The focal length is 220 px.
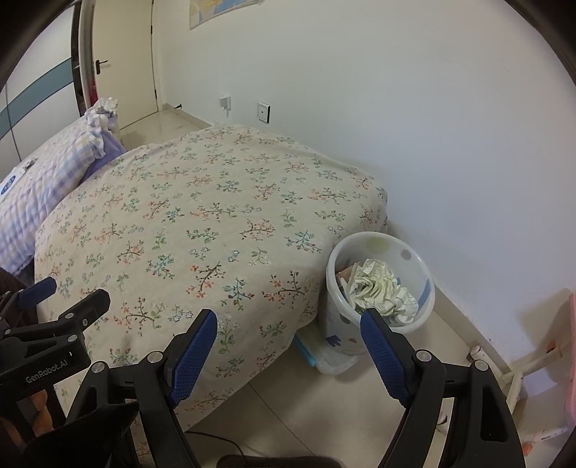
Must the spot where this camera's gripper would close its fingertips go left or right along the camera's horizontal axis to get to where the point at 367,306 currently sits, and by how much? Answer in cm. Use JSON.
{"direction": "right", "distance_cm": 10.7}

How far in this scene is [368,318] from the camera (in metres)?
0.10

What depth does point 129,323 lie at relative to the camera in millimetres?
222

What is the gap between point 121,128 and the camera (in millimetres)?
1784

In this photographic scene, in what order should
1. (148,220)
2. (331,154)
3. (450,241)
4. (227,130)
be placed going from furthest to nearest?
(331,154) → (227,130) → (450,241) → (148,220)

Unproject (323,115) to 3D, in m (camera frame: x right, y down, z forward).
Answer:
(0.116, -0.465, 0.644)

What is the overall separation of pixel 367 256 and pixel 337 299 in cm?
15.6

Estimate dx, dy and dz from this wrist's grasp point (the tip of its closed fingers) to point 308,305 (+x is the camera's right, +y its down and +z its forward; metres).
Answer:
(0.029, 0.046, 0.215)

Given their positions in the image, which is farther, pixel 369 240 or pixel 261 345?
pixel 369 240

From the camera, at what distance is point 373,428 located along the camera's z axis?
39.2 cm

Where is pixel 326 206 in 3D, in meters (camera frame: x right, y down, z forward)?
(0.067, -0.083, 0.391)

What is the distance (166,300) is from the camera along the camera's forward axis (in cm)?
25.0

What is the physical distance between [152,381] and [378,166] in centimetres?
68.8

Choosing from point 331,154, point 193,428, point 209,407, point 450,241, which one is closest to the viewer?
point 209,407

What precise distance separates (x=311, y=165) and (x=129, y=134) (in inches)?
89.07

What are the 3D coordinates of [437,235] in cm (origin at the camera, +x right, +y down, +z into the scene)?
(42.0, -4.9, 53.0)

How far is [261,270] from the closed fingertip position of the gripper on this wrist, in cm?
16.5

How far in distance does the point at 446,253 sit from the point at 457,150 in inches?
11.60

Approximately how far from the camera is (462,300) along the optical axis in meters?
0.52

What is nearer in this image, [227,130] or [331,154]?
[227,130]

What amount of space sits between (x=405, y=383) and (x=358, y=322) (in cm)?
21.4

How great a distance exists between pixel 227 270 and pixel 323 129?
2.062ft

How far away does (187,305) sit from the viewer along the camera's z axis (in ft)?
0.81

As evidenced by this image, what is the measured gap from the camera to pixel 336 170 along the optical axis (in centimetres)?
48.1

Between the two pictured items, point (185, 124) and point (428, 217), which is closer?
point (428, 217)

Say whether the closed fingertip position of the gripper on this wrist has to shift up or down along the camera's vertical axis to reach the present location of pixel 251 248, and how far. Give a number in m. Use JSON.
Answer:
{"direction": "up", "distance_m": 0.042}

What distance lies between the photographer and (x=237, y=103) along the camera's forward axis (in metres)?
0.98
